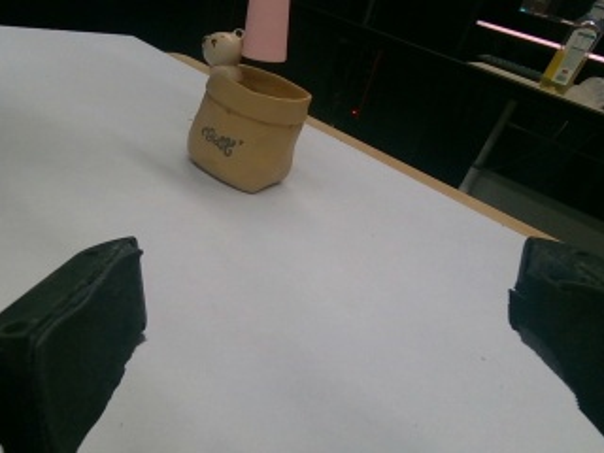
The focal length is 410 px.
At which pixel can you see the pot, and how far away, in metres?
(244, 140), 0.295 metres

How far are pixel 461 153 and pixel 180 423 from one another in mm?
1677

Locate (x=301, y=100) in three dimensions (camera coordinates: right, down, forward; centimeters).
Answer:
(-0.1, -9.0, 29.4)

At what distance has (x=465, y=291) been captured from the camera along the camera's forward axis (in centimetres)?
28.8

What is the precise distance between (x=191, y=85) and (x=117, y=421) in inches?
17.83

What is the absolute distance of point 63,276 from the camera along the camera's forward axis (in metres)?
0.07

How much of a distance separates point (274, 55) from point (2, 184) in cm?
19.3

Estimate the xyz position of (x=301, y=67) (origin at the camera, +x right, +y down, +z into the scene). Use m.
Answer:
(-0.004, -0.684, 1.756)

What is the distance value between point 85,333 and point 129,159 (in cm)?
27.3

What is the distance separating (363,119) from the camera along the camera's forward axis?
6.366 feet

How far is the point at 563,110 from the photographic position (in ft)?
3.25

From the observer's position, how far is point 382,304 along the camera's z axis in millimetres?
249

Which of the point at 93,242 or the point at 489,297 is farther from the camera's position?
the point at 489,297

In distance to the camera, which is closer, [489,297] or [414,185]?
[489,297]

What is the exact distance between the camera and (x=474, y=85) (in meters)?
1.07

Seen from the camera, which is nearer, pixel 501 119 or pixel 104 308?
pixel 104 308

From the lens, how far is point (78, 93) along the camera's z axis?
1.285 feet

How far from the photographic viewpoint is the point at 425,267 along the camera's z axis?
0.30 metres
